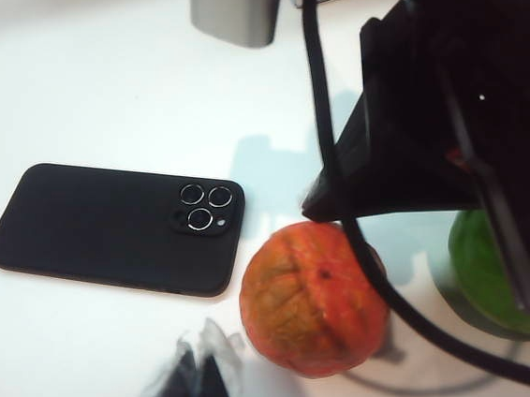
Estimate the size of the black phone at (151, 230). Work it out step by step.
True span ≈ 16.3 cm
Edge pixels: (4, 212), (237, 241)
Span in pixels = sqrt((237 - 4)^2 + (241 - 212)^2) = 235 px
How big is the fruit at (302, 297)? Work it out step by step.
True span ≈ 6.5 cm
Edge pixels: (269, 240), (345, 369)
Span in pixels = sqrt((345 - 269)^2 + (369 - 240)^2) = 150 px
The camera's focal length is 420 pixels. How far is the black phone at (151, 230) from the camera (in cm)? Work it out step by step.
Depth = focal length * true span / span in pixels = 420 * 16.3 / 235 = 29.1 cm
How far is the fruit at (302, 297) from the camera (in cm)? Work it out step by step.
Depth = focal length * true span / span in pixels = 420 * 6.5 / 150 = 18.2 cm
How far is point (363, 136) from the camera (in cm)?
15.8
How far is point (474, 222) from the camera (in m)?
0.201
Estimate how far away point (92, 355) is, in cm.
24.7
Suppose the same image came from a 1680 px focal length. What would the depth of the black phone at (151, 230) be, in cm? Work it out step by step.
Depth = focal length * true span / span in pixels = 1680 * 16.3 / 235 = 116.5 cm
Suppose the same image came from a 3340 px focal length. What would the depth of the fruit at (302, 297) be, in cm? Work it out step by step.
Depth = focal length * true span / span in pixels = 3340 * 6.5 / 150 = 144.7 cm
